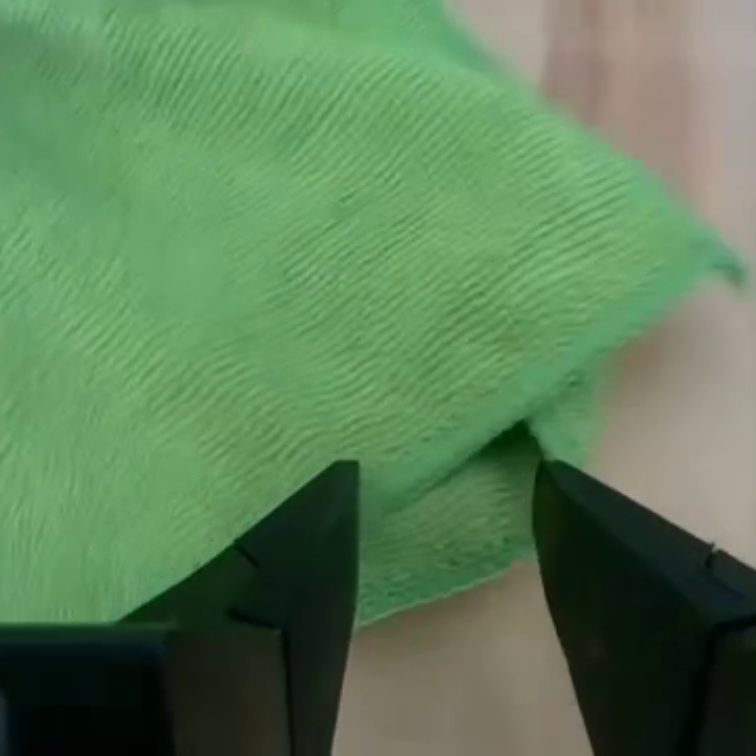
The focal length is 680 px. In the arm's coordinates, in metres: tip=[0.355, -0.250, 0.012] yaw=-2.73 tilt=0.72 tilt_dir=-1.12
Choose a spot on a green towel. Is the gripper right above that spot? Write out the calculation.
Green towel: pixel (154, 250)
Going straight down, the gripper lands at: (442, 514)
Gap right in the image ≈ -0.056 m
Gap up in the image ≈ 0.054 m
Image right, in the arm's axes = (cos(yaw), sin(yaw)) = (cos(-2.73), sin(-2.73)) = (-0.916, -0.400)
Image up, in the arm's axes = (-sin(yaw), cos(yaw)) = (0.400, -0.916)
Move = gap right × image right + gap up × image up = -0.056 × (-0.916, -0.400) + 0.054 × (0.400, -0.916) = (0.073, -0.027) m
New position = tip + move = (0.355, -0.250) + (0.073, -0.027) = (0.428, -0.277) m
Distance to move = √(0.073² + (-0.027)²) = 0.078 m
Lined up (within 0.02 m)? 0.078 ≥ 0.02, so no
